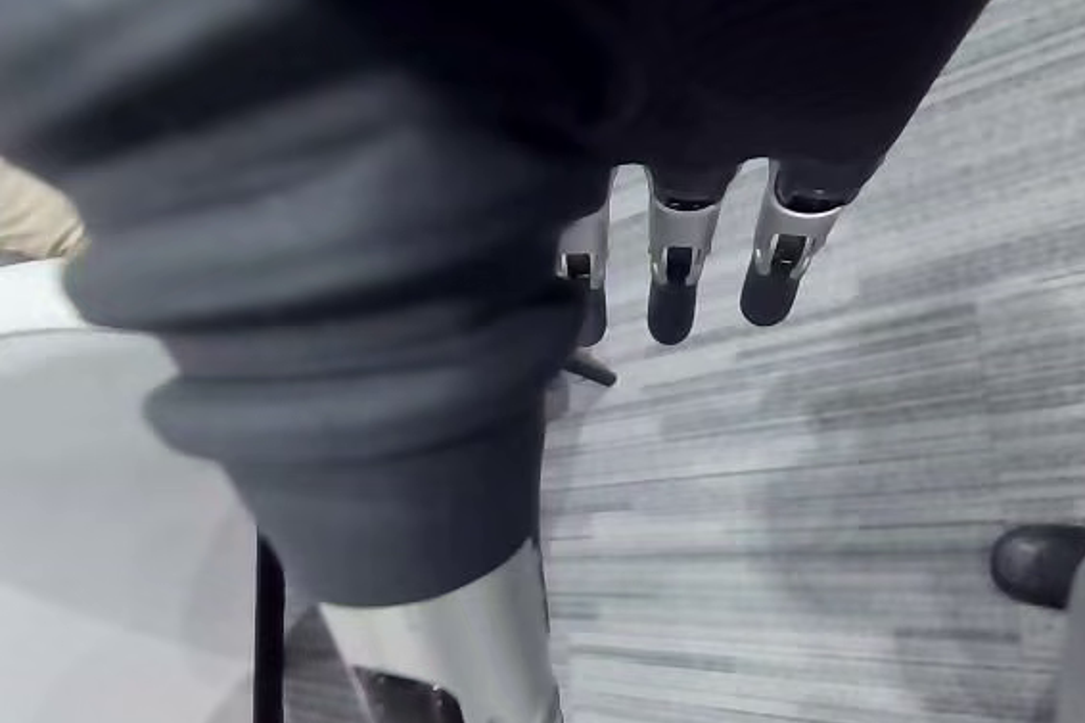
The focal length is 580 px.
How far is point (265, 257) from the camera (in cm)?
4.1
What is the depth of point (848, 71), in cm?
6.1
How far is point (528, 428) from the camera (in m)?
0.058
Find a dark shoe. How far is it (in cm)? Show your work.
Pixel: (1038, 560)
Edge pixels: (1054, 606), (1060, 526)
Size in pixels = √((1060 − 1054)² + (606 − 526)²) = 80 px
Actual size ≈ 6.5 cm
Distance = focal length × actual size / size in pixels = 580 × 6.5 / 80 = 47.1 cm
